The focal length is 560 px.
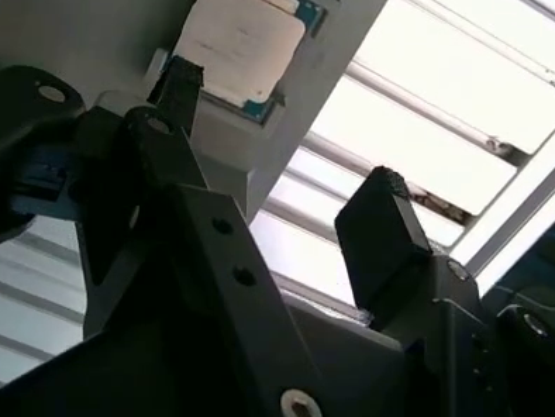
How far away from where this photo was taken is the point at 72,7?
0.217 metres

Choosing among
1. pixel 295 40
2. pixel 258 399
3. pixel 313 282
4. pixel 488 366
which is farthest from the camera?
pixel 313 282

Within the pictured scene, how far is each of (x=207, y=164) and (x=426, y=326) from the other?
164 mm

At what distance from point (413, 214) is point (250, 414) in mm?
91

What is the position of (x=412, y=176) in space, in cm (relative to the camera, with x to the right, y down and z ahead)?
(6.5, -1.6, 27.4)

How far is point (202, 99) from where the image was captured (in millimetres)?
229

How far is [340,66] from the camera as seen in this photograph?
235 millimetres

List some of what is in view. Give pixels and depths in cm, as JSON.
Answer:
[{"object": "cpu", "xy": [242, 40], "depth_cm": 21.2}]

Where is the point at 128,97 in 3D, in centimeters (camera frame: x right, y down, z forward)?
(-3.4, -2.6, 12.6)

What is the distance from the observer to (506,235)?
0.965 feet

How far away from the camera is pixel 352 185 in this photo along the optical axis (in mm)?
276

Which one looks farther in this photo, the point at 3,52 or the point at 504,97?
the point at 504,97

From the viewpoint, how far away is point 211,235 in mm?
85

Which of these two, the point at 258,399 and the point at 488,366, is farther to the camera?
the point at 488,366

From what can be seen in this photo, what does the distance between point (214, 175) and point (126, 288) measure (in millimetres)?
151

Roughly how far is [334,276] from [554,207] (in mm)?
115

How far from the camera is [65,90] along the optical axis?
0.354 feet

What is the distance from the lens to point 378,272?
0.136 meters
